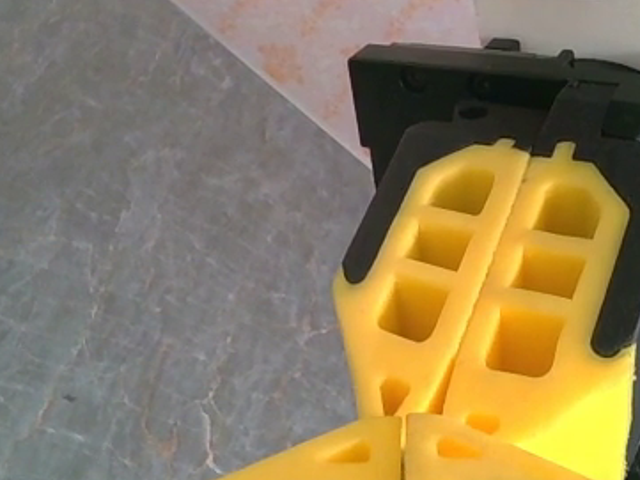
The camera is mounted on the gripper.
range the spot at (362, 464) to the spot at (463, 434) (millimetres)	14
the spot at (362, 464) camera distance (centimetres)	7.7
